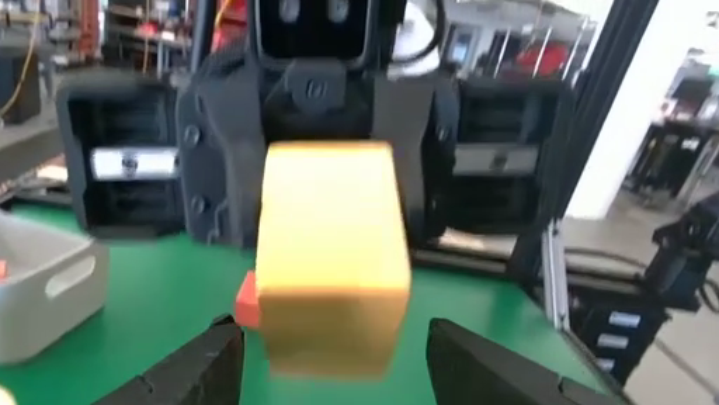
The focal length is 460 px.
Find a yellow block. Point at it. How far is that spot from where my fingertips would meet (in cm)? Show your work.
Where the fingertips would meet: pixel (338, 336), depth ≈ 11.0 cm
Yellow block: pixel (330, 266), depth ≈ 10.0 cm
Ahead = object depth - fingertip depth = 10.0 - 11.0 = -1.0 cm
Right of the fingertips ≈ -0.3 cm
Down from the fingertips ≈ -1.7 cm
Total distance = sqrt(ahead^2 + right^2 + down^2) = sqrt((-1.0)^2 + (-0.3)^2 + (-1.7)^2) = 2.0 cm
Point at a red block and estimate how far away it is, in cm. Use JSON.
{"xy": [246, 297], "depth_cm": 45.3}
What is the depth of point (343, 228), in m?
0.11
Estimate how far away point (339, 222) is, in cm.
10.7
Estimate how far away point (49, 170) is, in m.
0.72
